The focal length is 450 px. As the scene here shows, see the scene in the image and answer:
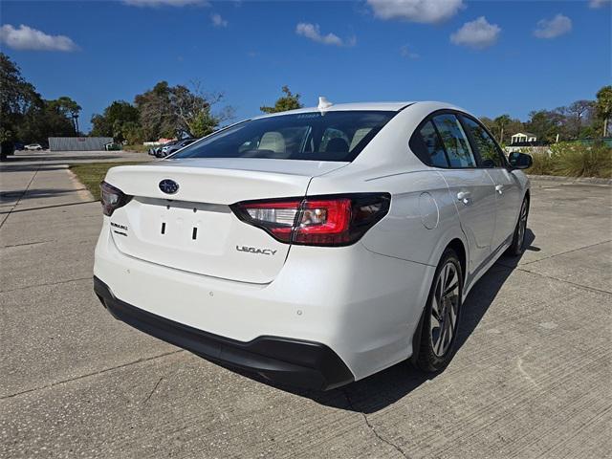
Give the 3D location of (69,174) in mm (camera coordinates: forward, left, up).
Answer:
(19312, 10268, 2386)

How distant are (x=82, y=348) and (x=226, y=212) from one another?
168cm

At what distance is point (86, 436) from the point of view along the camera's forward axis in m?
2.04

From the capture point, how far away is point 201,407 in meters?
2.26

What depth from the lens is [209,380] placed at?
252 cm

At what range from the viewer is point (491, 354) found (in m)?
2.84

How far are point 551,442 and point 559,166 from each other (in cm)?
1580

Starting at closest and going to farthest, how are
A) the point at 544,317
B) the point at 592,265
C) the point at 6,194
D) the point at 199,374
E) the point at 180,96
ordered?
the point at 199,374, the point at 544,317, the point at 592,265, the point at 6,194, the point at 180,96

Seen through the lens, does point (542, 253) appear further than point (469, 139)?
Yes

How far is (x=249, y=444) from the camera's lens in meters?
2.00

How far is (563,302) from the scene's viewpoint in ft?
12.2

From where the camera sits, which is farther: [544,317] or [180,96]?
[180,96]

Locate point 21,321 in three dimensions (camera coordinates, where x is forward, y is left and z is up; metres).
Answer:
(3.29, 2.10, -0.68)

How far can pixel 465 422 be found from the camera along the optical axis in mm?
2158

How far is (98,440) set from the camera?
6.61ft

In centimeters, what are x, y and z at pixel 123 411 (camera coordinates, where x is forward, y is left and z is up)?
(223, 91, -91)

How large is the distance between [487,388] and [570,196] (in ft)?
32.9

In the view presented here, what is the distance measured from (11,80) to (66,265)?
5176 cm

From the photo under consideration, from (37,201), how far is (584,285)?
10627 millimetres

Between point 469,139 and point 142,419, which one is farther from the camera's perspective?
point 469,139

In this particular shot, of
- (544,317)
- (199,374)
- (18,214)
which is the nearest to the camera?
(199,374)

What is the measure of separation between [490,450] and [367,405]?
1.96 feet

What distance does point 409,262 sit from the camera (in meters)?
2.09
